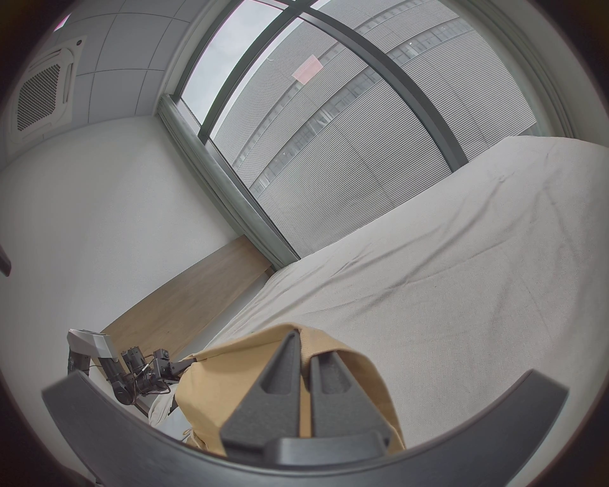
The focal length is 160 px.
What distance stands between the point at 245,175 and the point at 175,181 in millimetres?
699

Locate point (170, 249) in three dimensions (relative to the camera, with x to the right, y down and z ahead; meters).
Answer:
(-1.009, 0.039, 1.031)

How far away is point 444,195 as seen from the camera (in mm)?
518

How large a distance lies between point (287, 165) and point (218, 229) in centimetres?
85.1

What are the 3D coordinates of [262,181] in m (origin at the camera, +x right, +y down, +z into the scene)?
(-0.365, -0.556, 1.384)

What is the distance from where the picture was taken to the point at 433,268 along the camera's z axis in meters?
0.299

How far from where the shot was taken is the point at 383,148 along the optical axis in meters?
0.895

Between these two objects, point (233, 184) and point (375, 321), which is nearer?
point (375, 321)

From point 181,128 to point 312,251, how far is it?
5.909 feet

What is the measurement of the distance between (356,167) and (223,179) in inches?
43.17

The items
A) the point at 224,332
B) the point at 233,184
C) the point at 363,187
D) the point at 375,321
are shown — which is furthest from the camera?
the point at 233,184

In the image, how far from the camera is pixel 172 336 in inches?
29.00

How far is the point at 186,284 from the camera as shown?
0.958 m

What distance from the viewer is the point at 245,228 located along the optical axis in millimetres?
1423

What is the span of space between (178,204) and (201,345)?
45.93 inches

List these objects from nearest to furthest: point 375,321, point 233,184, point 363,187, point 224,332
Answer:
point 375,321 < point 224,332 < point 363,187 < point 233,184

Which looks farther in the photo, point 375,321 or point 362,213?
point 362,213

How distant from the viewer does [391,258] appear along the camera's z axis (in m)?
0.456

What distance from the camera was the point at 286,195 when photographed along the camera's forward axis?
133.8 centimetres

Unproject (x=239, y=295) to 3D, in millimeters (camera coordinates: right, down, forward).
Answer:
(-497, 393, 1184)

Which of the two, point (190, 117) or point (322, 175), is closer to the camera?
point (322, 175)

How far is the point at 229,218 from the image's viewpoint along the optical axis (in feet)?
4.874

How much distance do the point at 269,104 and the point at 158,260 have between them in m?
1.443
